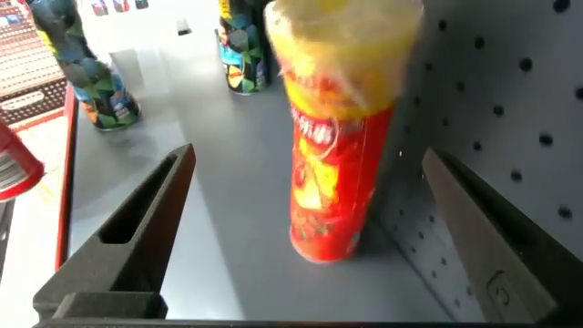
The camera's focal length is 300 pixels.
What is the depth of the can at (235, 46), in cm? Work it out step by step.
Real size ≈ 6.1 cm
Edges: (219, 49), (263, 42)
Size in pixels = √((263 − 219)² + (49 − 42)²) = 45 px
Depth = focal length × real size ÷ size in pixels = 300 × 6.1 ÷ 45 = 40.7 cm
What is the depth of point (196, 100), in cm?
46.0
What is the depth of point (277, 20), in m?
0.132
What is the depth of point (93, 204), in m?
0.333
